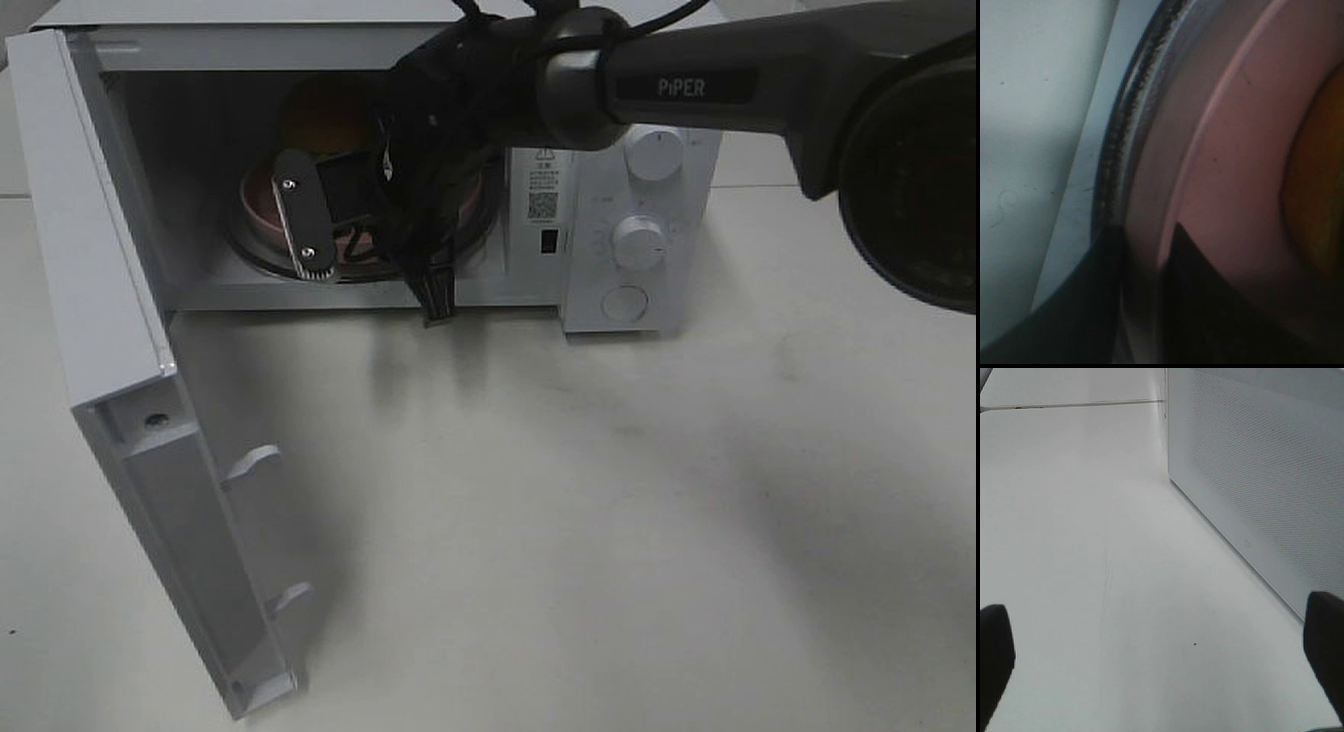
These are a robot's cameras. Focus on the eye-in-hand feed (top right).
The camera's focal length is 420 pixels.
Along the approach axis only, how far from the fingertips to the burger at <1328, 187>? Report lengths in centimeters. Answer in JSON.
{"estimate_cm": 1.9}
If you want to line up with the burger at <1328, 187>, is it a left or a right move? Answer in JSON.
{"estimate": "right"}
